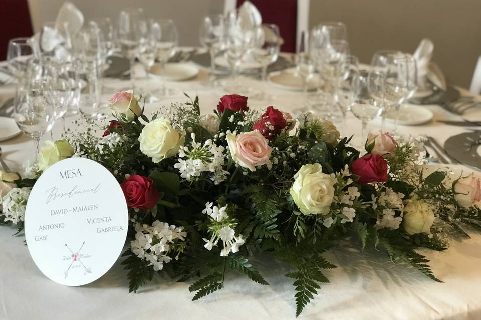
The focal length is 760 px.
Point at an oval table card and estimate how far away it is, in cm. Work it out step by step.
Pixel: (75, 222)
Edges: (70, 285), (80, 158)
Size in pixels = sqrt((80 - 70)^2 + (285 - 158)^2) = 127 px
Physical size ≈ 19.2 cm
Depth = focal length * physical size / size in pixels = 760 * 19.2 / 127 = 114.9 cm
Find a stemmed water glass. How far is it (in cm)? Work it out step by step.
Pixel: (33, 107)
Edges: (30, 69), (37, 152)
Size in pixels = sqrt((37 - 30)^2 + (152 - 69)^2) = 83 px
Physical size ≈ 14.8 cm
Depth = focal length * physical size / size in pixels = 760 * 14.8 / 83 = 135.5 cm
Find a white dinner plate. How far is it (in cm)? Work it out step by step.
Pixel: (291, 80)
Edges: (267, 77), (318, 84)
Size in pixels = sqrt((318 - 267)^2 + (84 - 77)^2) = 51 px
Physical size ≈ 13.2 cm
Depth = focal length * physical size / size in pixels = 760 * 13.2 / 51 = 196.7 cm
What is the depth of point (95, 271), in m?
1.131
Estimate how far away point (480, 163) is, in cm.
147.3
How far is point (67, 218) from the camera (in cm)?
114.7
